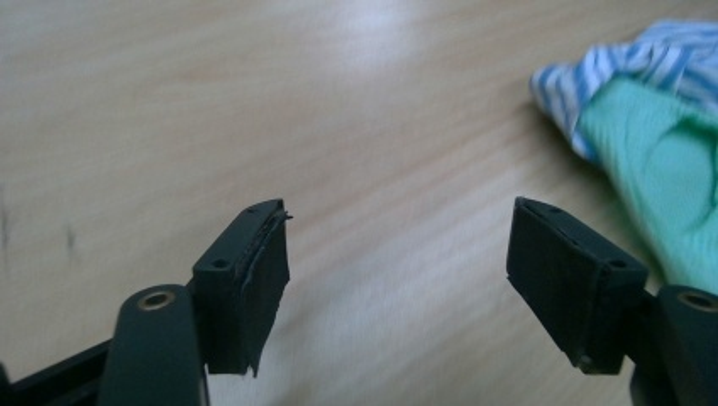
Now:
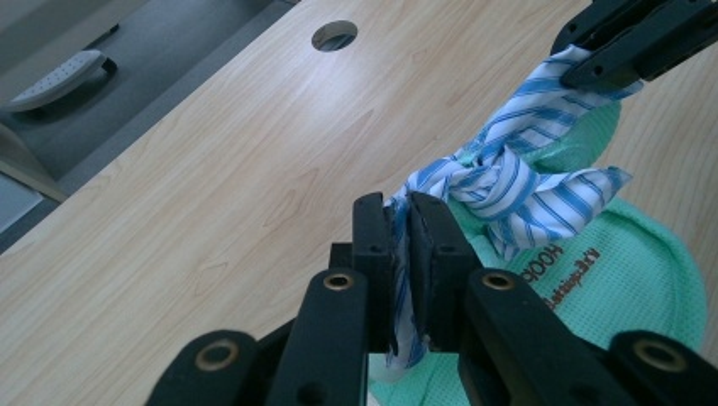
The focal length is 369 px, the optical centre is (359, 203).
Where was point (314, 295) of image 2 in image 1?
on the gripper
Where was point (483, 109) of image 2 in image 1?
out of view
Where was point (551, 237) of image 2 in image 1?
moved
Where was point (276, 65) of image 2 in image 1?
out of view
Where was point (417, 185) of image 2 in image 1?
moved
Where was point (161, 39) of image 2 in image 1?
out of view
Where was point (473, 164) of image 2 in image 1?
moved
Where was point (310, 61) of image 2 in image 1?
out of view
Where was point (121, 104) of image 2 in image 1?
out of view
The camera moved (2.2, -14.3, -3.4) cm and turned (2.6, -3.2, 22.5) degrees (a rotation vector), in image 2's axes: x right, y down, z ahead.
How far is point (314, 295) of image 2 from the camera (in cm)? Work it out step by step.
Match in image 1: it moves with the camera, so can't triangulate
Depth ≈ 6.7 cm
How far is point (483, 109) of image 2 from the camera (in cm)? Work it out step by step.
Match in image 1: out of view, so can't triangulate
Depth ≈ 28.9 cm
